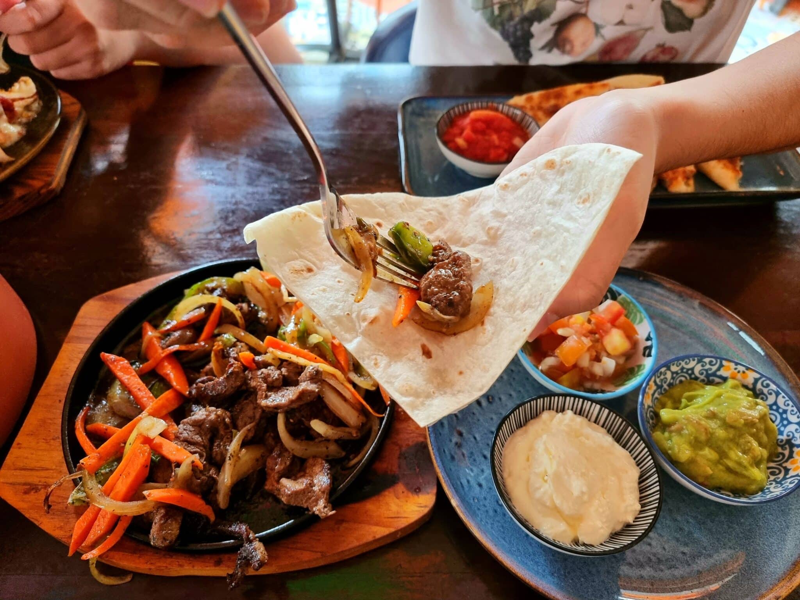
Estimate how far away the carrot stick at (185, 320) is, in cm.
37.7
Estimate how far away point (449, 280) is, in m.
0.298
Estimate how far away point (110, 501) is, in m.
0.301
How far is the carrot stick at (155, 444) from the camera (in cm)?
32.4
